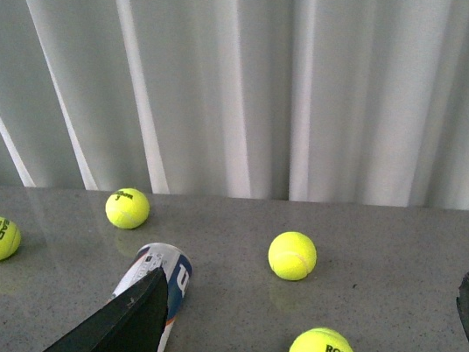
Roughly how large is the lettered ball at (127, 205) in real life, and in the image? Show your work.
Actual size ≈ 6.8 cm
Edge pixels: (127, 188), (127, 228)
Size in pixels = 228 − 188 = 40 px
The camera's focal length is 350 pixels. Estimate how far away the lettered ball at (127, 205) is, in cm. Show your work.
Depth = focal length × actual size ÷ size in pixels = 350 × 6.8 ÷ 40 = 59.5 cm
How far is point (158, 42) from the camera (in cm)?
56.2
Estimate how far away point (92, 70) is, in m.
0.61
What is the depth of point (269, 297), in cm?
47.0
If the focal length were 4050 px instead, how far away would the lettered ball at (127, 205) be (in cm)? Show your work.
Depth = focal length × actual size ÷ size in pixels = 4050 × 6.8 ÷ 40 = 688.5 cm
